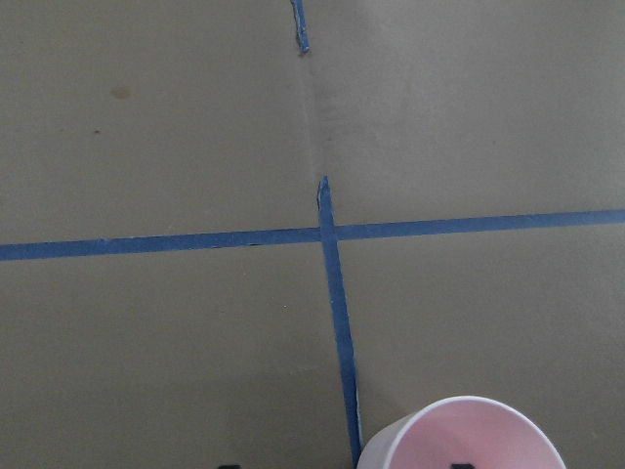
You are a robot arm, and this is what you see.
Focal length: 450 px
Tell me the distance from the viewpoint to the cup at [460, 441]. 242 millimeters.
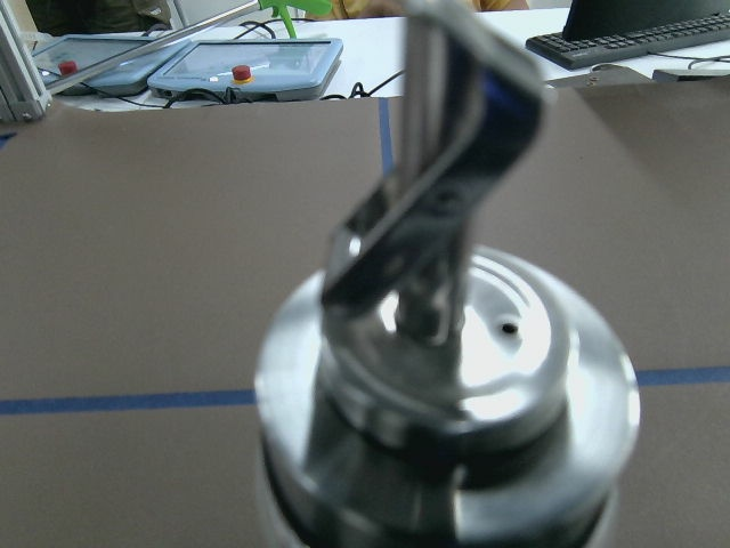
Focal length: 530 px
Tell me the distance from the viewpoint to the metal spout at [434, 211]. 112 millimeters.
